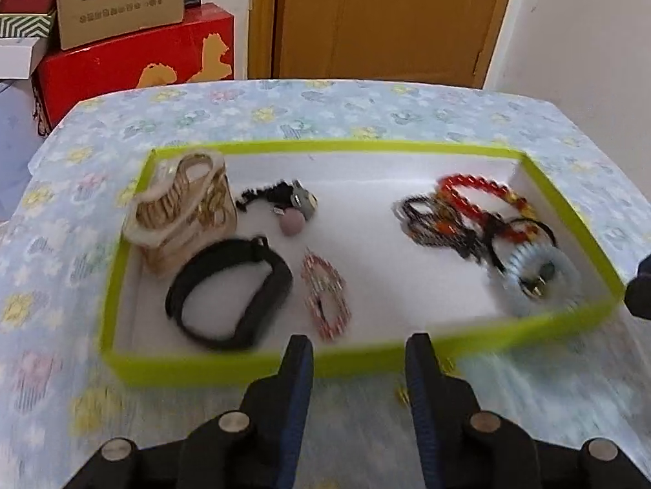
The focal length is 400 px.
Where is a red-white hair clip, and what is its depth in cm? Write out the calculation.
Pixel: (325, 296)
Opposite edges: (305, 299), (345, 291)
Span in pixels = √((345 - 305)² + (299 - 291)²) = 41 px
Real span ≈ 2.2 cm
Distance from the camera = focal length × real span / span in pixels = 400 × 2.2 / 41 = 21.5 cm
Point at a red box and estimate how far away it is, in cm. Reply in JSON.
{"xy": [137, 63], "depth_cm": 59.5}
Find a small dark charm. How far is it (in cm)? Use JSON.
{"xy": [285, 199], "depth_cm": 23.9}
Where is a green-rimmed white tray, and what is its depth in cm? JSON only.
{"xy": [234, 370], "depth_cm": 14.9}
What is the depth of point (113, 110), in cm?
31.8
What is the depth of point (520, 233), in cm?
25.6
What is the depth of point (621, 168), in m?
1.069
